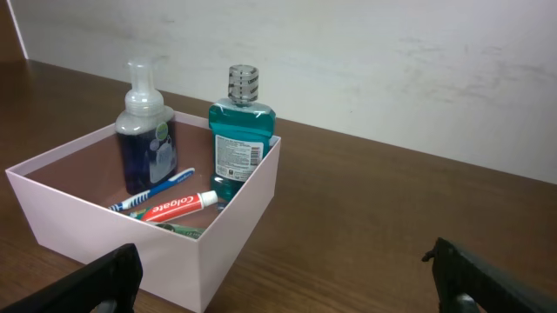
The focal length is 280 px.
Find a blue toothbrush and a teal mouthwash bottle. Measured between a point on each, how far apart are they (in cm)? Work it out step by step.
Blue toothbrush: at (140, 198), depth ≈ 35.4 cm
Teal mouthwash bottle: at (240, 117), depth ≈ 31.5 cm
Difference across the image ≈ 16.3 cm
Depth difference = 35.4 − 31.5 = 3.9 cm
Straight-line distance = √(difference across the image² + depth difference²) = √(16.3² + 3.9²) = 16.8 cm
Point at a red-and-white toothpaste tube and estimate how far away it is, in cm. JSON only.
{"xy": [188, 204], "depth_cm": 34.2}
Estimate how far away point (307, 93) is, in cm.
60.8
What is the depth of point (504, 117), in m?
0.50
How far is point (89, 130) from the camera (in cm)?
50.6
